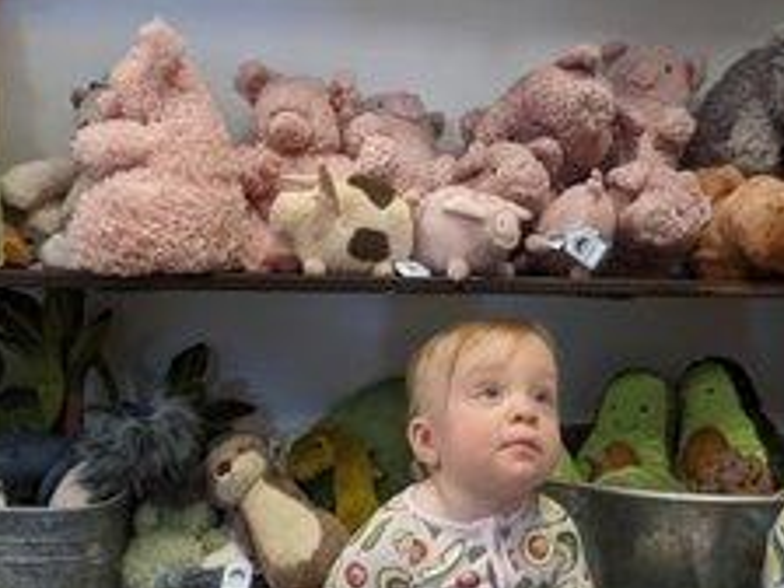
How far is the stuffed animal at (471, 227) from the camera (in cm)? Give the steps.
Opposite edges: (413, 215), (530, 215)
Physical span ≈ 13.6 cm
Span in the image = 530 - 413 = 117 px
Focal length ≈ 1020 px
Distance from the camera = focal length · physical span / span in the image = 1020 · 13.6 / 117 = 118.6 cm
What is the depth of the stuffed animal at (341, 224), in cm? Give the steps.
Opposite edges: (267, 216), (413, 216)
Physical span ≈ 16.8 cm
Span in the image = 413 - 267 = 146 px
Distance from the camera = focal length · physical span / span in the image = 1020 · 16.8 / 146 = 117.4 cm
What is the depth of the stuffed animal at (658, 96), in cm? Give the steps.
Opposite edges: (669, 48), (669, 162)
Physical span ≈ 14.7 cm
Span in the image = 162 - 48 = 114 px
Distance from the camera = focal length · physical span / span in the image = 1020 · 14.7 / 114 = 131.5 cm
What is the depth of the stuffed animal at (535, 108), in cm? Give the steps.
Opposite edges: (469, 125), (617, 125)
Physical span ≈ 18.0 cm
Span in the image = 617 - 469 = 148 px
Distance from the camera = focal length · physical span / span in the image = 1020 · 18.0 / 148 = 124.1 cm
